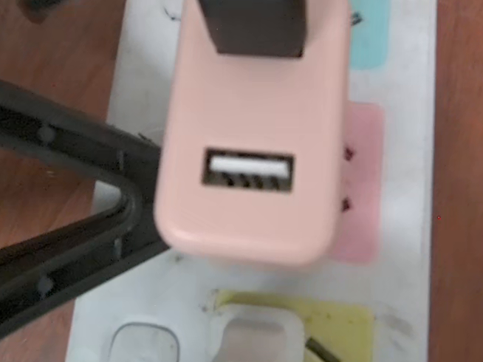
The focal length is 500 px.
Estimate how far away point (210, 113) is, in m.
0.075
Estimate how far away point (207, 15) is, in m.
0.069
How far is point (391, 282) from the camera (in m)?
0.127
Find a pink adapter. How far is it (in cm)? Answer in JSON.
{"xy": [253, 142], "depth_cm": 7.3}
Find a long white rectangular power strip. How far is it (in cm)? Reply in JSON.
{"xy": [139, 339], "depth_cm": 13.0}
